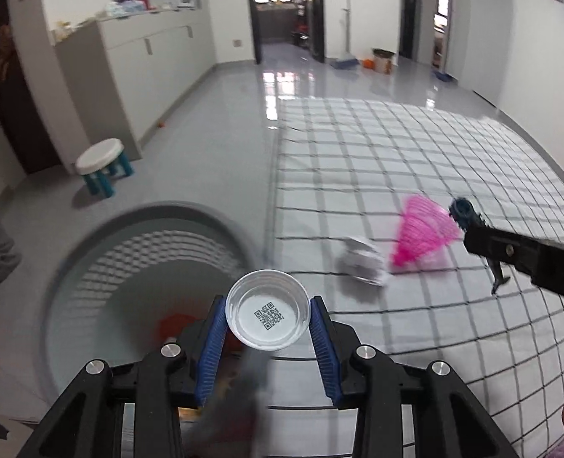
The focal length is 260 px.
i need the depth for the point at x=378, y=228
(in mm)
264 mm.

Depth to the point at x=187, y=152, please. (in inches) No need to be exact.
50 in.

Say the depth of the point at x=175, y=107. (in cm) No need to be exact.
172 cm.

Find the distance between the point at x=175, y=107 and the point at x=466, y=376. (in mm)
2132 mm.

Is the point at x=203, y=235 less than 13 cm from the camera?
No.

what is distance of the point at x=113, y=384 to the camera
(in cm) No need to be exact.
6 cm.

